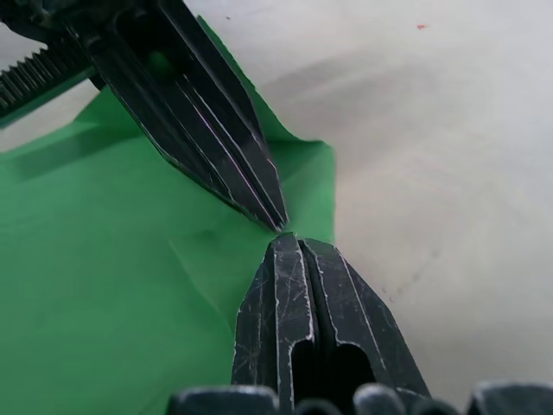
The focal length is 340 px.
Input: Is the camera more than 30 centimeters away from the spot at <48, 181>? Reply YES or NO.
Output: NO.
